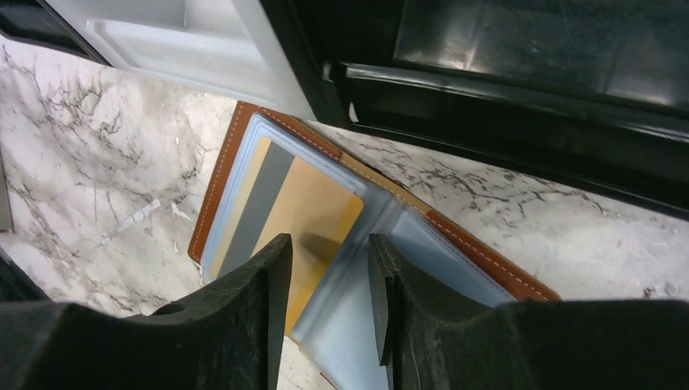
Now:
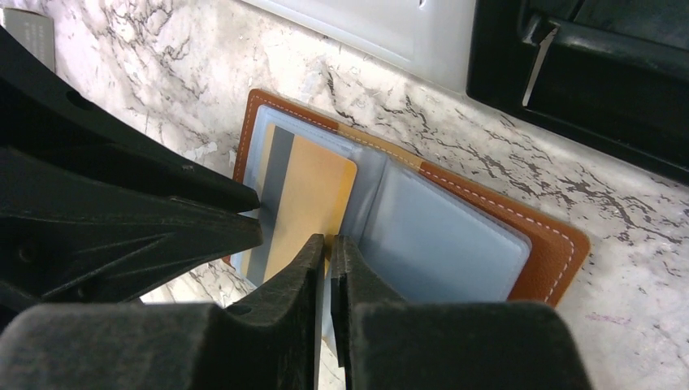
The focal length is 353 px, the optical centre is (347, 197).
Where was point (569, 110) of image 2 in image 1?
[380, 120]
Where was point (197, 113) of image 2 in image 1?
[138, 176]
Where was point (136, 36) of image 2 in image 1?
[73, 119]
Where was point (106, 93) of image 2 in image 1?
[54, 174]
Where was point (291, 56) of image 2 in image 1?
[205, 113]
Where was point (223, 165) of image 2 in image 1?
[168, 218]
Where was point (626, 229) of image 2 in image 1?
[473, 199]
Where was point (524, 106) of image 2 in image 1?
[355, 122]
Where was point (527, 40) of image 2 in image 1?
[325, 78]
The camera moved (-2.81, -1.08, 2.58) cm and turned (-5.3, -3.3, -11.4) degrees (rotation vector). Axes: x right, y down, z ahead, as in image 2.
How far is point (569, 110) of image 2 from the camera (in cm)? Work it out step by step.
In image 1: (380, 120)
Lens distortion: small
Corrected for the turn = (380, 120) rotated by (5.3, 3.3, 11.4) degrees = (420, 95)
Parallax in x = 420 − 569 = -149 px
Pixels from centre = 420 − 347 = 73 px
Depth = (focal length × move right − pixels from centre × move ahead) / parallax = (353 × (-2.81) − 73 × 2.58) / (-149) = (-991.93 − 188.34) / (-149) = -1180.27 / (-149) = 7.9 cm
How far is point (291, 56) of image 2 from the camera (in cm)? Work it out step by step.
In image 1: (205, 113)
Lens distortion: small
Corrected for the turn = (205, 113) rotated by (5.3, 3.3, 11.4) degrees = (247, 55)
Parallax in x = 247 − 291 = -44 px
Pixels from centre = 247 − 347 = -100 px
Depth = (focal length × move right − pixels from centre × move ahead) / parallax = (353 × (-2.81) − (-100) × 2.58) / (-44) = (-991.93 − (-258)) / (-44) = -733.93 / (-44) = 16.7 cm
